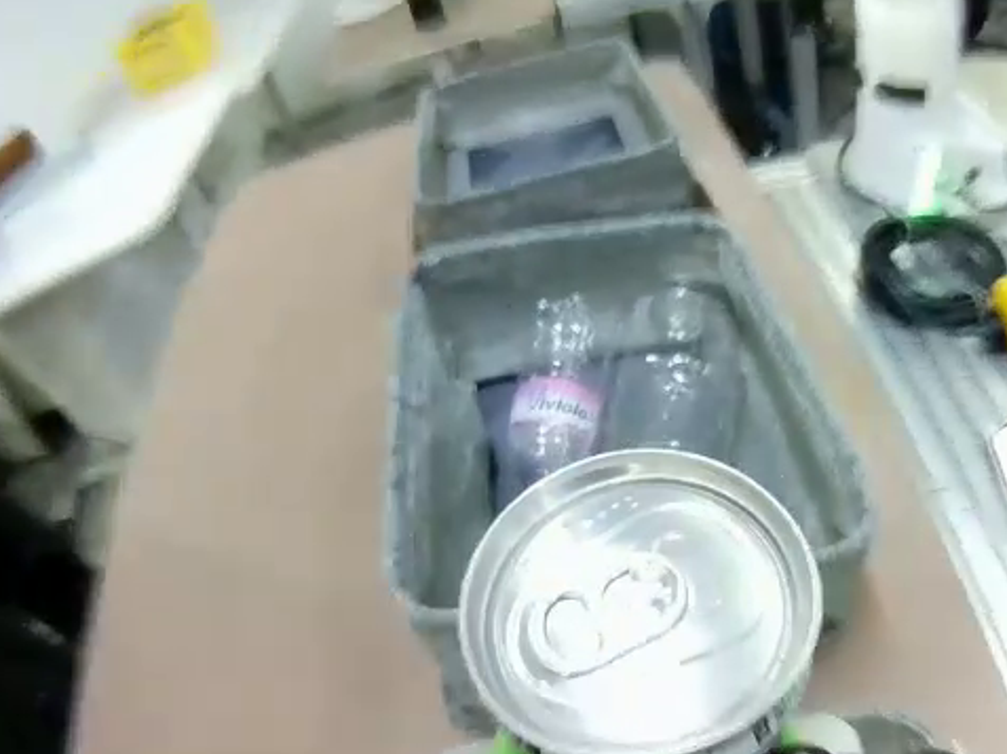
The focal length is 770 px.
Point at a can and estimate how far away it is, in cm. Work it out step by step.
Position in the image: (642, 598)
Endpoints: (461, 625), (818, 625)
Size in the image = 818 − 461 = 357 px
Physical size ≈ 5.2 cm
Depth = focal length × physical size / size in the image = 770 × 5.2 / 357 = 11.2 cm
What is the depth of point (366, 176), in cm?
79.4
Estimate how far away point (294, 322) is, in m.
0.65
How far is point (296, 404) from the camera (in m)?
0.58
